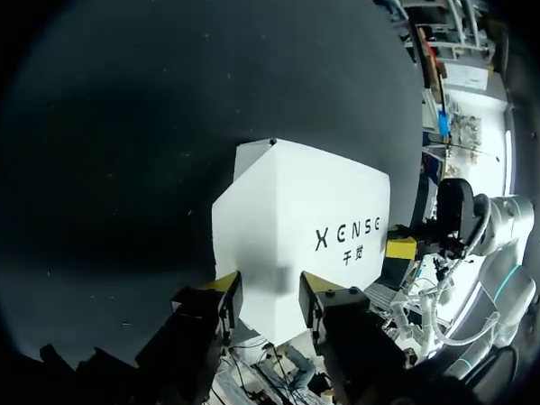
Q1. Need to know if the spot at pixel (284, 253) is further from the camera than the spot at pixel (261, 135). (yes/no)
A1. No.

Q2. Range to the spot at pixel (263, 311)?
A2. 11.4 centimetres.

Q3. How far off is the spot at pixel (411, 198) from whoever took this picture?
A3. 49.5 centimetres.

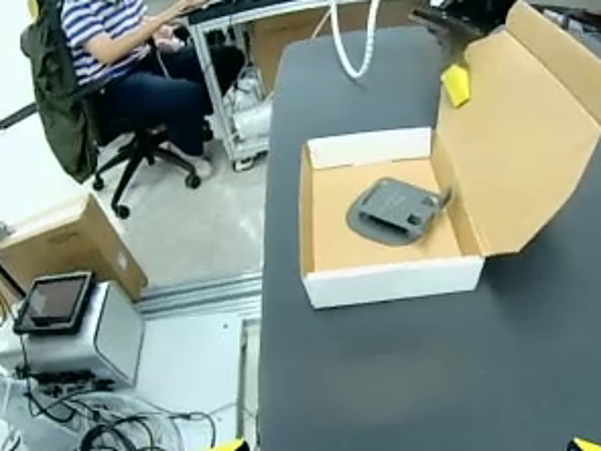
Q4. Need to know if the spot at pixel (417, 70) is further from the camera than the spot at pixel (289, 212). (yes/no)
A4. Yes.

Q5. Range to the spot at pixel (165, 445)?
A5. 94.5 centimetres.

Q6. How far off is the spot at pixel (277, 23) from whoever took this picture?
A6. 161.5 centimetres.

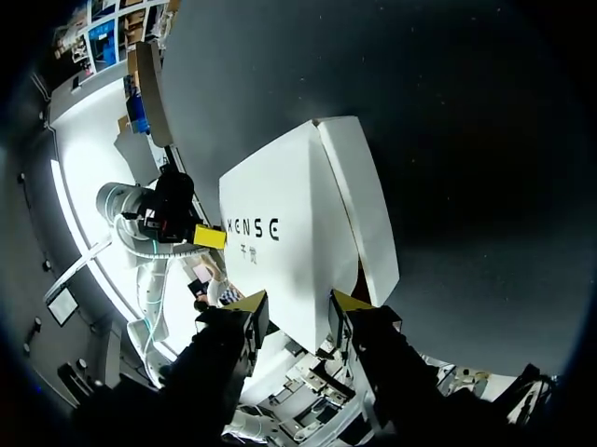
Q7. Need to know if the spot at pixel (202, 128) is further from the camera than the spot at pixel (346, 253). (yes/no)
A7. Yes.

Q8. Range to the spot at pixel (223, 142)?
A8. 27.3 centimetres.

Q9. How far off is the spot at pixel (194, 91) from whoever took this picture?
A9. 26.6 centimetres.

